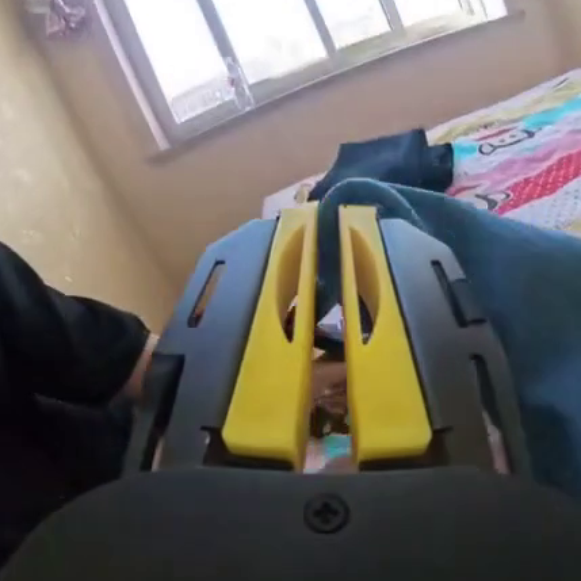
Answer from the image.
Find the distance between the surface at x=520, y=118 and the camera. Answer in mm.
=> 958 mm
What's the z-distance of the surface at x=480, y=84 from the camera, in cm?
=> 149.5 cm
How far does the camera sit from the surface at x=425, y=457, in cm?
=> 6.4 cm
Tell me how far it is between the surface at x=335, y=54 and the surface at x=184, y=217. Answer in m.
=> 1.083 m
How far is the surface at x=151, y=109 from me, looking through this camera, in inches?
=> 64.4 in
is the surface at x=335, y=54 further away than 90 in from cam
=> No
